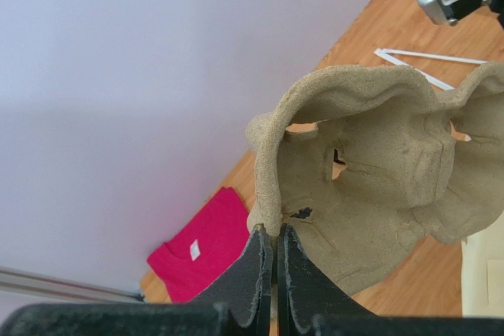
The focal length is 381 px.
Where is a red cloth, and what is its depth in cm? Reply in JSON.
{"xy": [202, 246], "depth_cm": 82.3}
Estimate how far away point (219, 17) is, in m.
0.68
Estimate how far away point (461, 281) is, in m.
0.56
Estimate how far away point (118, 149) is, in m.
0.70
